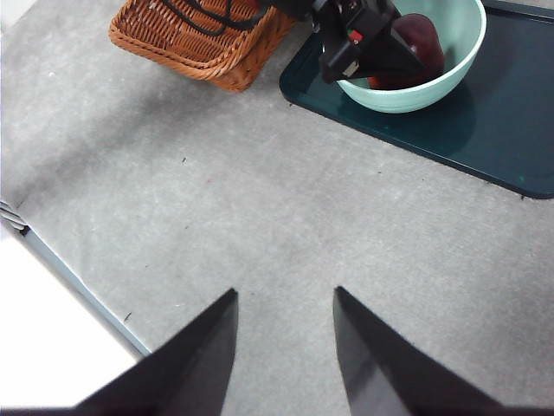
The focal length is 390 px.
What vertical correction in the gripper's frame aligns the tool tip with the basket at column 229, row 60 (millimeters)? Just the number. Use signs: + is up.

68

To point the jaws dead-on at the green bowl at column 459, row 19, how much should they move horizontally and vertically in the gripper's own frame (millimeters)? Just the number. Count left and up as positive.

-137, 98

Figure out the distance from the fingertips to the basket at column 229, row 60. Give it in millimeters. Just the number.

282

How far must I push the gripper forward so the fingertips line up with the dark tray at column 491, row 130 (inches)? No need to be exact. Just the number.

8

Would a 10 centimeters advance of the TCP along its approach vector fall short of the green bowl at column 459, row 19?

yes

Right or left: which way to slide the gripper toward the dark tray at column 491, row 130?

right

